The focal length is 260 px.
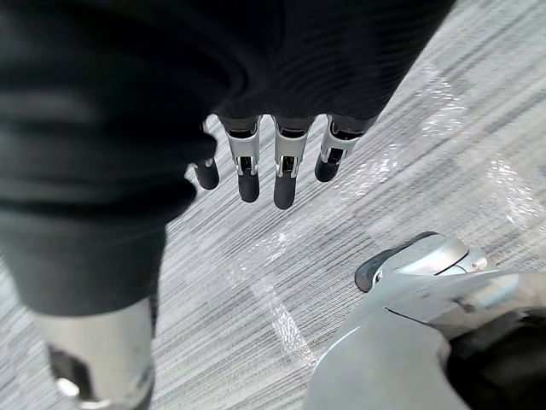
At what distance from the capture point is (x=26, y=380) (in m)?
0.90

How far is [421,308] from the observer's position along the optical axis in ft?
0.50

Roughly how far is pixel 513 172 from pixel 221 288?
61.1 centimetres

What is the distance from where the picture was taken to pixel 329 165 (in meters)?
0.15

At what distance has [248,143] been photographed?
13.0 centimetres

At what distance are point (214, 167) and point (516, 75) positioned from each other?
0.58 metres

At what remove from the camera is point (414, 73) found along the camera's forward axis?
19.00 inches

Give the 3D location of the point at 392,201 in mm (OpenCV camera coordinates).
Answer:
(243, -31, 490)

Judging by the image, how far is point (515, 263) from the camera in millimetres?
421

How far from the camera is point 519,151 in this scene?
42.4 centimetres

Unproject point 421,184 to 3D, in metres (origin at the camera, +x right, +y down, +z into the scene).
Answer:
(0.291, -0.062, 0.475)

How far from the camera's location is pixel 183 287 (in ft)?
2.15

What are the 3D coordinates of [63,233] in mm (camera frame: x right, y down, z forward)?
(-35, 3, 45)

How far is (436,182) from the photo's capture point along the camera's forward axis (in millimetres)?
468

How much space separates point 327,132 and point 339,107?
5.7 cm

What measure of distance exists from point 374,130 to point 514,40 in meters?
0.27

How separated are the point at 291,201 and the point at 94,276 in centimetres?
13.3

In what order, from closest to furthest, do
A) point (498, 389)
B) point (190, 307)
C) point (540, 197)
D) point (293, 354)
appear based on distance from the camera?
point (498, 389) < point (540, 197) < point (293, 354) < point (190, 307)

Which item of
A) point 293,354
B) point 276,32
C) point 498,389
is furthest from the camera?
point 293,354

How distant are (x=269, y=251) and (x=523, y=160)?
485 millimetres

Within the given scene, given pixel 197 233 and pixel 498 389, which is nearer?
pixel 498 389

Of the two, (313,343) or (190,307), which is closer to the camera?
(313,343)

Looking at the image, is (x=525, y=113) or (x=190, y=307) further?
(x=190, y=307)
